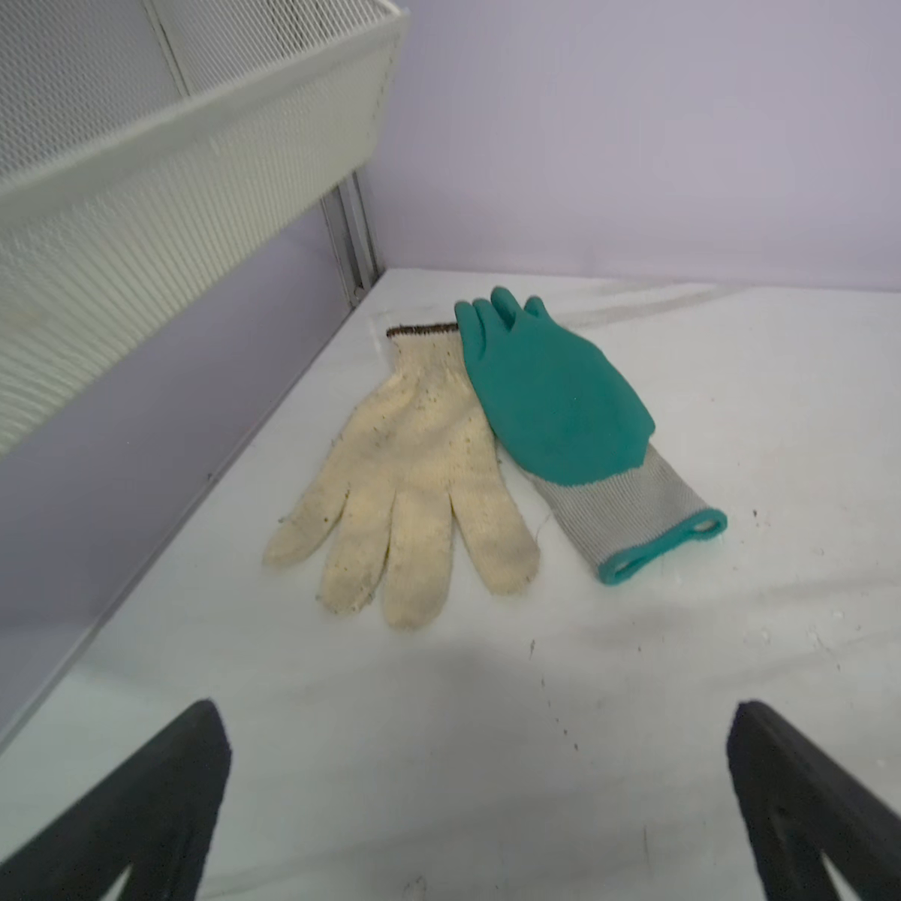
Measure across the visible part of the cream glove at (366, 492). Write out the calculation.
Actual size ≈ 12.4 cm
Endpoints: (280, 525), (496, 445)
Apparent size = sqrt((496 - 280)^2 + (525 - 445)^2) = 230 px
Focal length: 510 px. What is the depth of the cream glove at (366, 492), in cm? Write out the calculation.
Distance from the camera = focal length * actual size / apparent size = 510 * 12.4 / 230 = 27.5 cm
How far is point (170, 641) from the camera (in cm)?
23.4
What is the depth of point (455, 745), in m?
0.192
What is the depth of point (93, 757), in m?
0.203
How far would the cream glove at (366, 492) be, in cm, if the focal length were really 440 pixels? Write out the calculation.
Distance from the camera = focal length * actual size / apparent size = 440 * 12.4 / 230 = 23.7 cm
